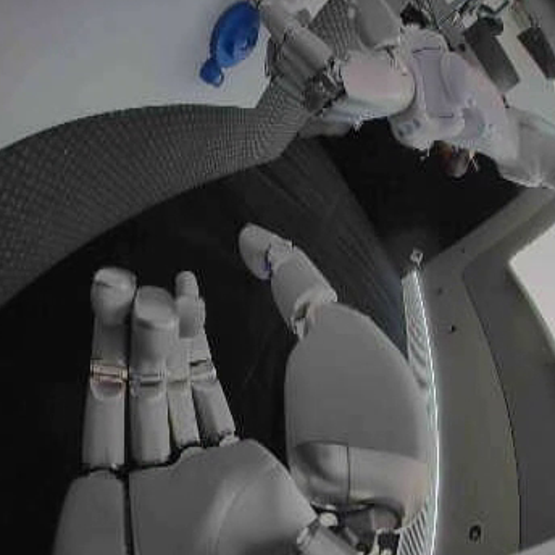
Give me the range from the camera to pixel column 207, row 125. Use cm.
about 28 cm

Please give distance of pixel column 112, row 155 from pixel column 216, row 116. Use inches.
about 6 in

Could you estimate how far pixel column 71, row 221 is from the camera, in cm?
about 16 cm

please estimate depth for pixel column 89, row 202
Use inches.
about 7 in

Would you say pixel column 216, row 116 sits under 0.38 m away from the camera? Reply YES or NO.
YES

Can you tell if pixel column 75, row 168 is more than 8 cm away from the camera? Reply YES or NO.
YES

